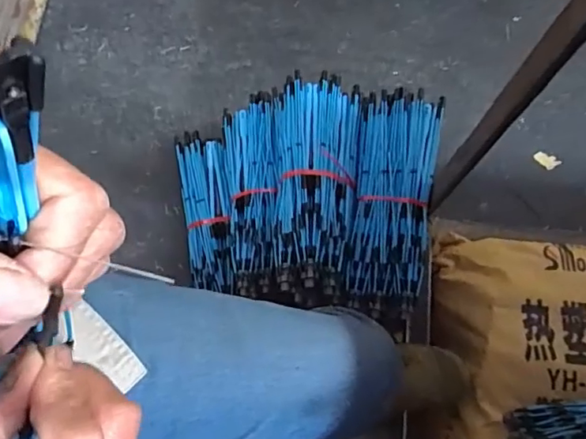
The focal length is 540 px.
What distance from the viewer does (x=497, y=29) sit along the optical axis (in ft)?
3.695

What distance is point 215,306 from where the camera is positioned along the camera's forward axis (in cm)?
42.5

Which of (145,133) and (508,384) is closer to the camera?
(508,384)

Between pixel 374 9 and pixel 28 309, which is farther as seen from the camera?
pixel 374 9

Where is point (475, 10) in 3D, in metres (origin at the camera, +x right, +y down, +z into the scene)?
(0.390, -0.446, 1.148)

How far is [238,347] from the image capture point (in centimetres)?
40.4

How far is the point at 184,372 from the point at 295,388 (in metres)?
0.086

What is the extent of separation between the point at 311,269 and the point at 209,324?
12.34 inches

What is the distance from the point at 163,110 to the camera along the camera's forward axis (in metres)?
1.076

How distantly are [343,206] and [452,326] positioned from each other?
0.293 meters

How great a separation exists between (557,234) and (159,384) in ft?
2.394

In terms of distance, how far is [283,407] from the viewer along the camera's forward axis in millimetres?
410

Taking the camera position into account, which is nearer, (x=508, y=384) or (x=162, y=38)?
(x=508, y=384)

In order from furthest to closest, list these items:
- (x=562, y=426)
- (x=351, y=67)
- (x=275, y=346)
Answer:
(x=351, y=67), (x=562, y=426), (x=275, y=346)

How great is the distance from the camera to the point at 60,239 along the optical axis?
15.7 cm

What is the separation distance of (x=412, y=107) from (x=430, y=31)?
47.2cm

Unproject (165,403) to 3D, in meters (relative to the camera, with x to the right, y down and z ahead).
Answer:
(-0.094, 0.135, 0.395)

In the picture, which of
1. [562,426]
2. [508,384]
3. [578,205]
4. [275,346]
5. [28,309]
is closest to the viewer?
[28,309]

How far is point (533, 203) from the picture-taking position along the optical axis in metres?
1.001

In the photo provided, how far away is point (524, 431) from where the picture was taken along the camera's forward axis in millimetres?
687

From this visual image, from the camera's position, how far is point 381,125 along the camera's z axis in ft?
2.526

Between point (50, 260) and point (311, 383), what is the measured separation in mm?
299

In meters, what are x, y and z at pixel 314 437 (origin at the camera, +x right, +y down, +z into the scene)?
(0.018, 0.177, 0.435)
